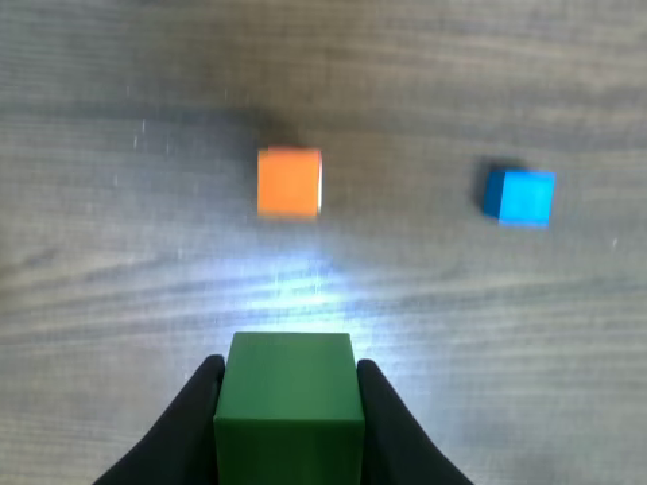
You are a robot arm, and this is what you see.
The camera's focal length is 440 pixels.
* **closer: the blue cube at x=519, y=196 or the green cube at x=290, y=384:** green cube
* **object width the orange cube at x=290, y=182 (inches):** 1.2
